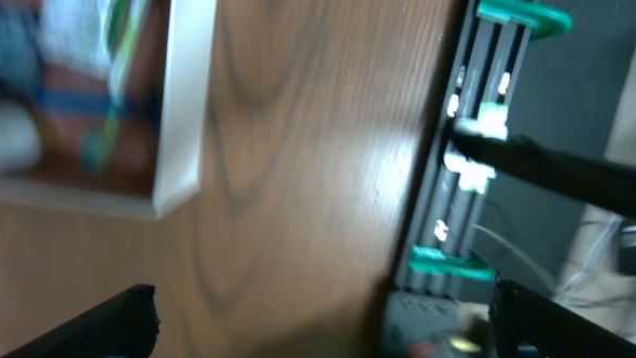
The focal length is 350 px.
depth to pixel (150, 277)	36 centimeters.
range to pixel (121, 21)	29 centimeters.
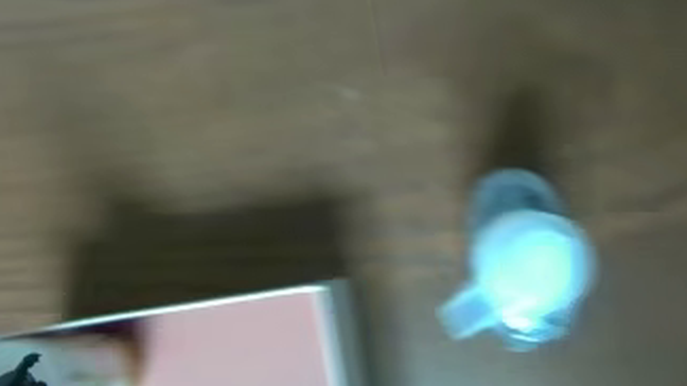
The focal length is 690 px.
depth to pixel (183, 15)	44 centimeters.
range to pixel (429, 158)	41 centimeters.
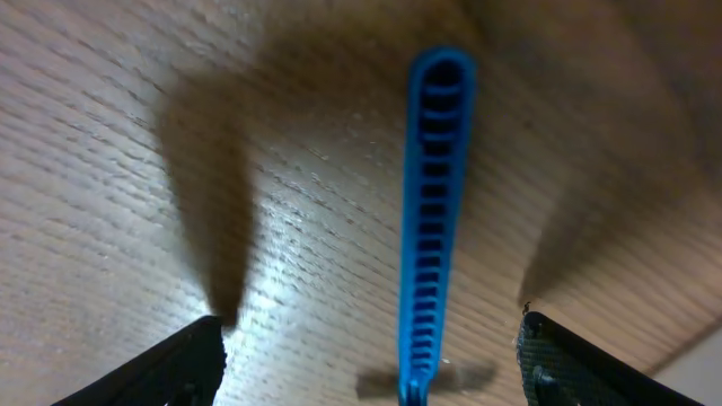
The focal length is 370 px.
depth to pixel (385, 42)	7 centimeters.
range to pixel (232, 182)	8 centimeters.
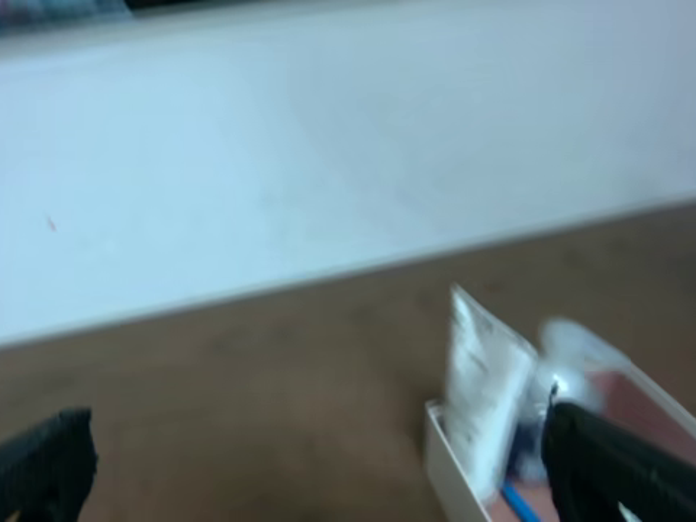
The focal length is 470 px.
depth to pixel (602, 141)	73 centimeters.
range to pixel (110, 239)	59 centimeters.
